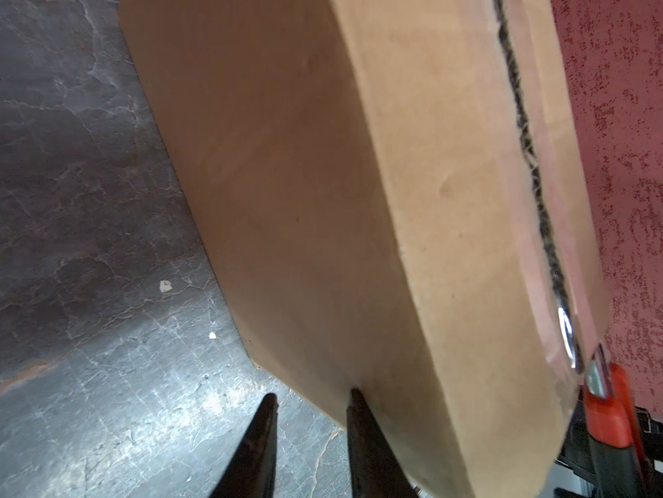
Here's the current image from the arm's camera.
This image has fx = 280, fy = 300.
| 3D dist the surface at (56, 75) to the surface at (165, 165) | 2.6 inches. |
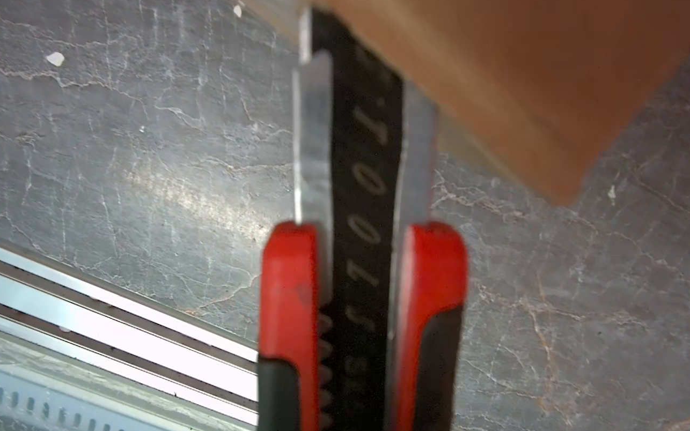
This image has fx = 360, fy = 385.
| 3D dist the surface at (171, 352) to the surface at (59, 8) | 7.8 inches. |
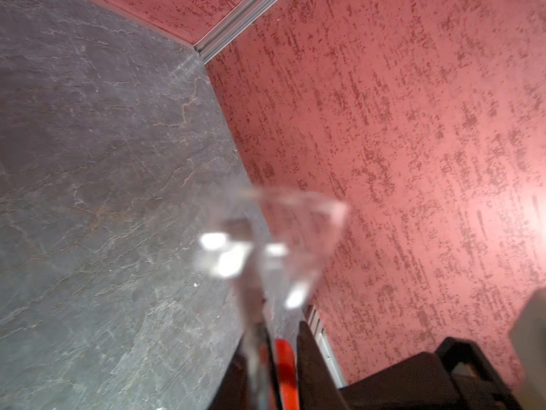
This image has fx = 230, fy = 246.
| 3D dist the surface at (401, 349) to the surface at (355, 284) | 7.8 inches. |
